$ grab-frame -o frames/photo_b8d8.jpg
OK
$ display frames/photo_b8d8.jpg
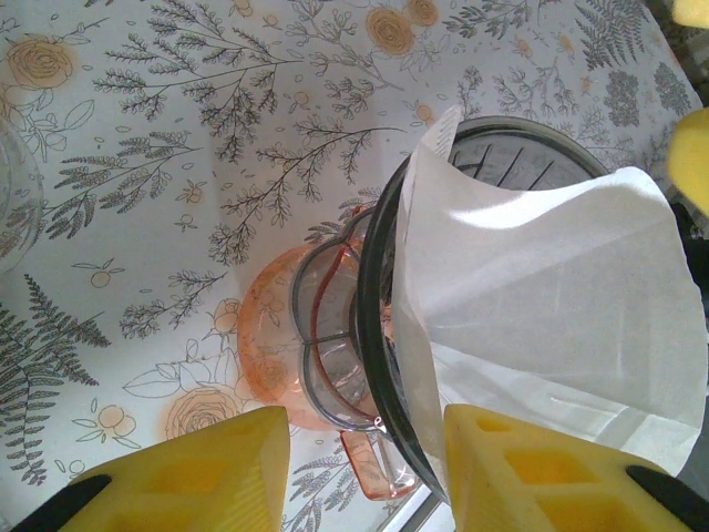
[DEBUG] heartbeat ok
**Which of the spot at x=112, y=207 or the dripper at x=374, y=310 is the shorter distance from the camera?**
The dripper at x=374, y=310

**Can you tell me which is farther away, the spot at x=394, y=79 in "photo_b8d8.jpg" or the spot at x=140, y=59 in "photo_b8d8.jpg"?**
The spot at x=394, y=79 in "photo_b8d8.jpg"

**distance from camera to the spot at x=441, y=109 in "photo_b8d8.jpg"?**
325 mm

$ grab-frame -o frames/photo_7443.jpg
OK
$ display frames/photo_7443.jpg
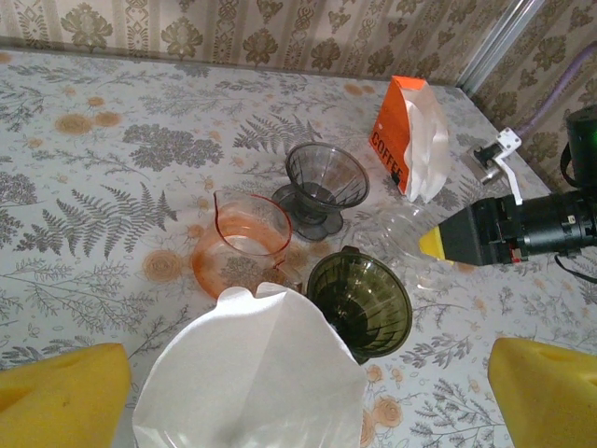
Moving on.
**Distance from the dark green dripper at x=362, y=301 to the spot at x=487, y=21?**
774 mm

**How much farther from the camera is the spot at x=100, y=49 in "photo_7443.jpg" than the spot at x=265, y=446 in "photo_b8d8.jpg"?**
510 mm

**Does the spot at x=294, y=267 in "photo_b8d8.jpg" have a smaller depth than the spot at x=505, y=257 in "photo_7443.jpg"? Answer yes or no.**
Yes

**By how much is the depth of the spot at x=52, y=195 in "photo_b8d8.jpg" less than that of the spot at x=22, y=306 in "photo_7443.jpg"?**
112 mm

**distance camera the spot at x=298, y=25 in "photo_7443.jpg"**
672 mm

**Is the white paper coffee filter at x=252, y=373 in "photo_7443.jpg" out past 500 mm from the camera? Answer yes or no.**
No

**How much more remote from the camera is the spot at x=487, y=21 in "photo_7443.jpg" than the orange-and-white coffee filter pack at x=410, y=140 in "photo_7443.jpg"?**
293 mm

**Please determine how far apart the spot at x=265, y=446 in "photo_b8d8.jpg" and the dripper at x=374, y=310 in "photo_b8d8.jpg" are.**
36 mm

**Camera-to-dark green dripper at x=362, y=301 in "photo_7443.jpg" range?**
392 mm

